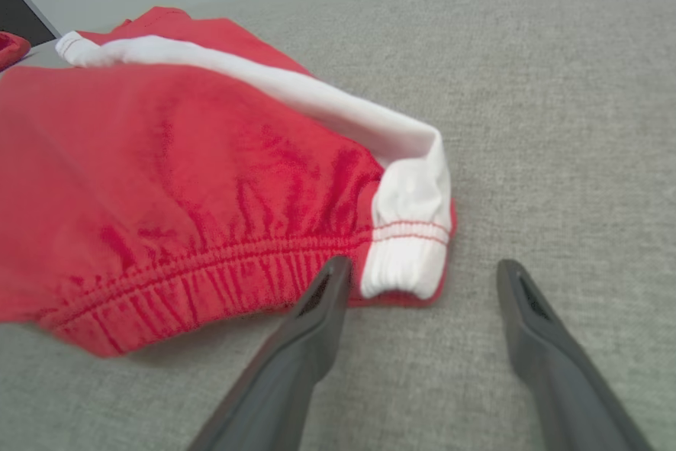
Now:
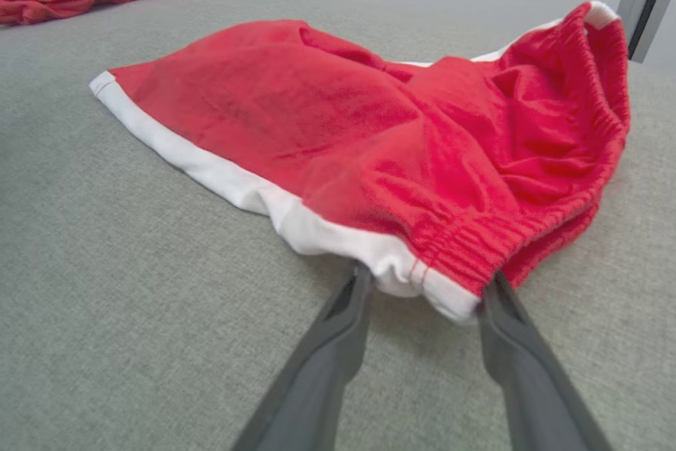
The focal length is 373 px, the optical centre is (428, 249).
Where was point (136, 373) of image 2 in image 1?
out of view
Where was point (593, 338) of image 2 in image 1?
[445, 403]
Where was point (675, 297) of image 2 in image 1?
[563, 284]
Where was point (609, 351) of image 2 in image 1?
[470, 418]
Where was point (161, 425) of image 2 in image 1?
out of view
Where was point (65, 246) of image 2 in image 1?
out of view
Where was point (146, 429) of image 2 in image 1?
out of view
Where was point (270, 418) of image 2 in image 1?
on the gripper
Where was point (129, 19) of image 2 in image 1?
out of view
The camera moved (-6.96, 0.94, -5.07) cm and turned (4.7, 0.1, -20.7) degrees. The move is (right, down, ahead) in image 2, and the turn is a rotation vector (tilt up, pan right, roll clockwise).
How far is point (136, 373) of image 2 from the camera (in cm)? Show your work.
Match in image 1: out of view, so can't triangulate
Estimated depth ~ 12.7 cm
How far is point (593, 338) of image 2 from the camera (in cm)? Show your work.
Match in image 1: (445, 403)
Lens distortion: small
Without the rotation = (445, 403) rotated by (-4.7, -0.1, 20.7) degrees = (382, 435)
Parallax in x = 382 - 593 = -211 px
Pixels from centre = 382 - 428 = -46 px
Depth = (focal length * move right - pixels from centre * move ahead) / parallax = (373 * (-6.96) - (-46) * (-5.07)) / (-211) = (-2596.08 - 233.22) / (-211) = -2829.3 / (-211) = 13.4 cm
